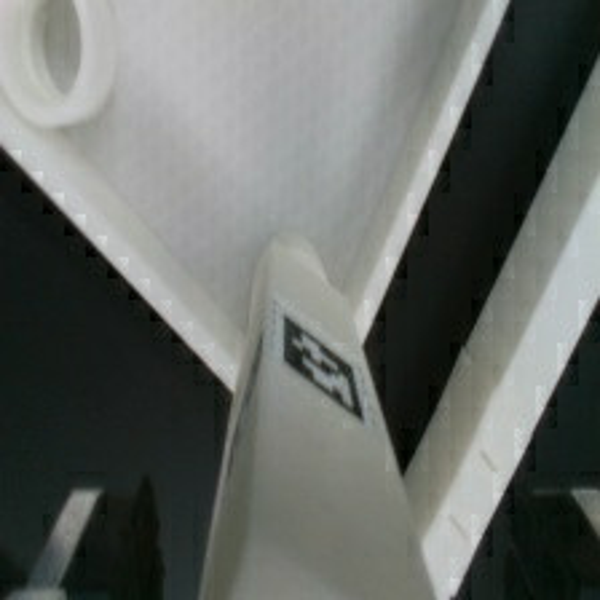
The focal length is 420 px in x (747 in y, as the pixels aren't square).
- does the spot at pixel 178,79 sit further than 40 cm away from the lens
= nope
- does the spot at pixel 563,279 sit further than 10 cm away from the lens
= yep
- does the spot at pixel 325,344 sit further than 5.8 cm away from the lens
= yep
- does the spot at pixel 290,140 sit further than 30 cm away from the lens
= nope
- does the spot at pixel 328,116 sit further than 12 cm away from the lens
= yep
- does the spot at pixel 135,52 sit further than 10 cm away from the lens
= yep
